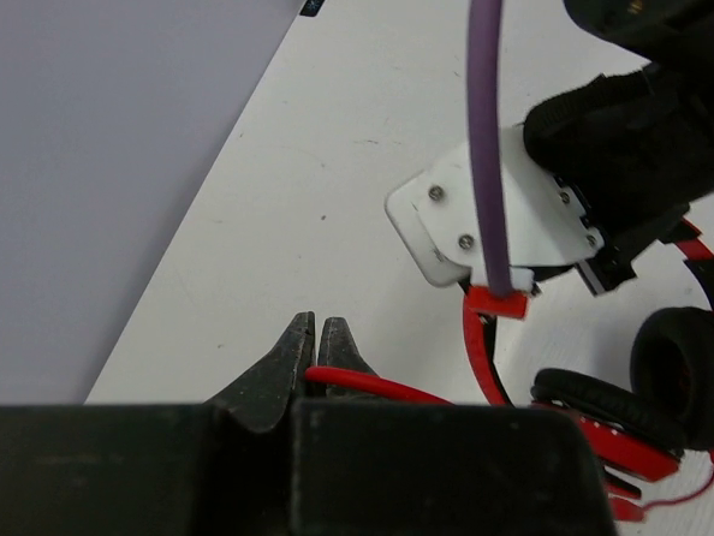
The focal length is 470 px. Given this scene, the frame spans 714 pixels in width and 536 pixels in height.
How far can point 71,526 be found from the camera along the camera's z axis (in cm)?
2.9

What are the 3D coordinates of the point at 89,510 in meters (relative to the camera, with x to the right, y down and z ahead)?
(-0.018, 0.016, 0.030)

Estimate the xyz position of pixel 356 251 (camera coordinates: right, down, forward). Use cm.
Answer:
(-0.1, -1.9, 55.4)

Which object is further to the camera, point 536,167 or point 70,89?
point 70,89

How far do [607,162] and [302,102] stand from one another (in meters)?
0.534

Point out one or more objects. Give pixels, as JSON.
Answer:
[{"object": "purple cable", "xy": [483, 113]}, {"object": "thin red cable", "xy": [379, 387]}]

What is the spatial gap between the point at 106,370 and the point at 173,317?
13.5 cm

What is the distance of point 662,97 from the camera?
0.171 metres

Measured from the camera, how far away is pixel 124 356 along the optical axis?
64.8cm

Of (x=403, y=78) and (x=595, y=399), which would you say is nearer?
(x=595, y=399)

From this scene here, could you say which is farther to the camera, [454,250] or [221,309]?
[221,309]

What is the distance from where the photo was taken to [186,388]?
1.936 ft

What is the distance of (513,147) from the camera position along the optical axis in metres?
0.190

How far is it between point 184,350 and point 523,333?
0.417m

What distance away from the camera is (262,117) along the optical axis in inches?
26.61

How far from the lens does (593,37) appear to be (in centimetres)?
51.7

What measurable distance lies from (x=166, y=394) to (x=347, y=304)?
0.274 meters

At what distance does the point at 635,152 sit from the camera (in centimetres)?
18.0
